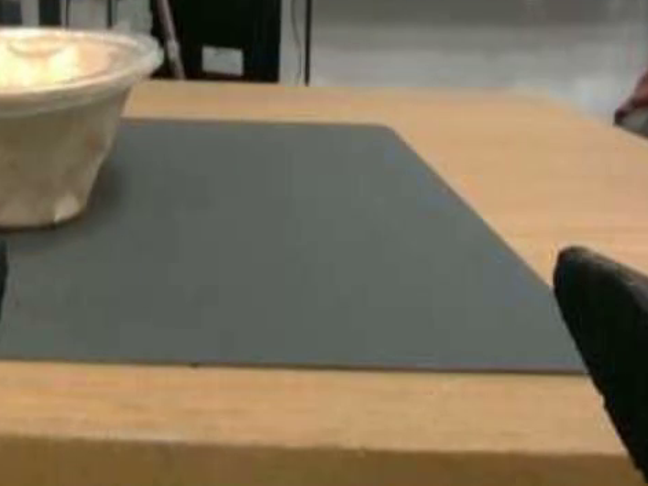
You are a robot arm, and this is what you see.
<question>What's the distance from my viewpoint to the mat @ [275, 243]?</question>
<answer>That's 34.5cm.</answer>
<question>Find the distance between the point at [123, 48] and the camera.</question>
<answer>Close to 43.1cm.</answer>
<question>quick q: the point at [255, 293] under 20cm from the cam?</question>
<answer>No</answer>
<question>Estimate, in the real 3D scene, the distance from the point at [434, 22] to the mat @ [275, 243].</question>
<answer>My estimate is 278.5cm.</answer>
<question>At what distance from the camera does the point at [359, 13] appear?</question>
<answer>Somewhere near 293.2cm.</answer>
